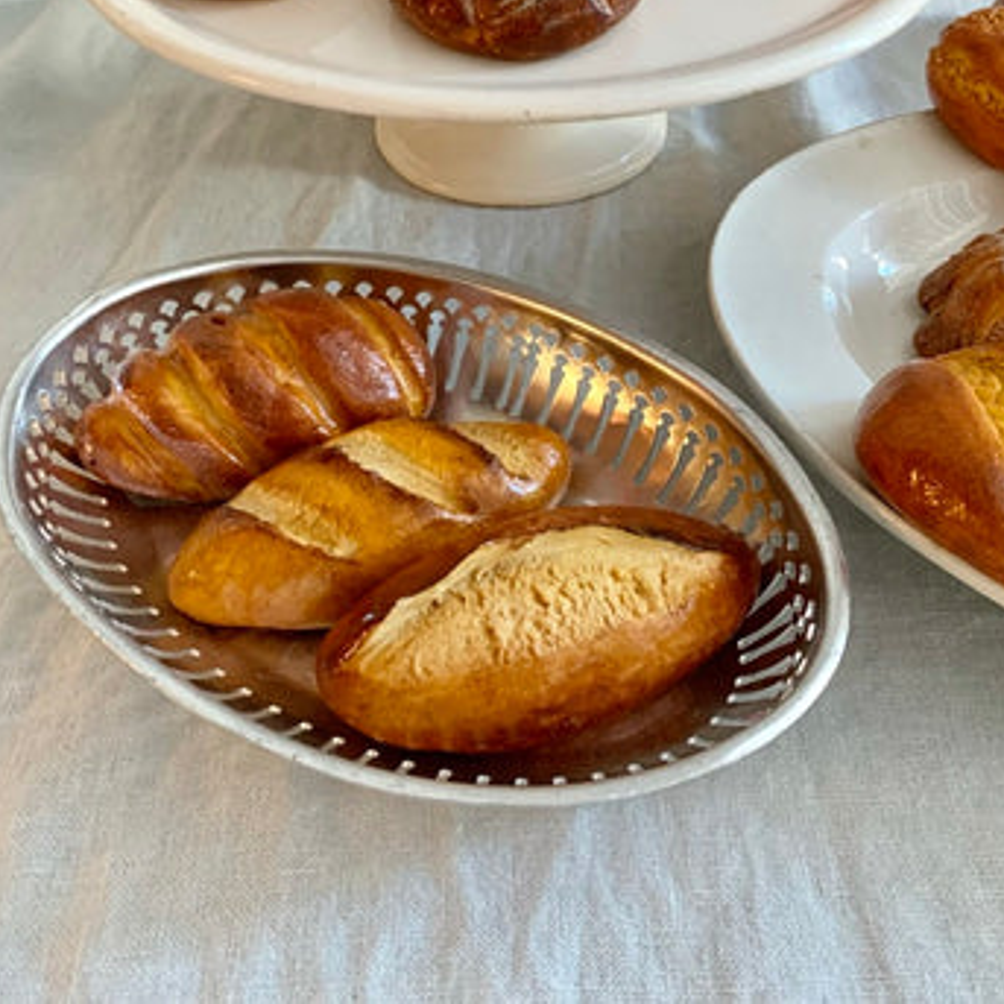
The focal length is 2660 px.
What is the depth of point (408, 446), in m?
0.75
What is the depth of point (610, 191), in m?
1.02
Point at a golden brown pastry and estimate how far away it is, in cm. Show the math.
Position in the image: (540, 630)
Edge pixels: (323, 695), (756, 566)
Size in the image = √((756 − 323)² + (695 − 566)²) = 452 px
Physical size ≈ 11.7 cm
Depth = focal length × physical size ÷ size in the image = 2660 × 11.7 ÷ 452 = 68.9 cm
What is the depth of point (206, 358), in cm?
76.7
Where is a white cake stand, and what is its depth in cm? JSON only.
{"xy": [528, 98], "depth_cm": 85.1}
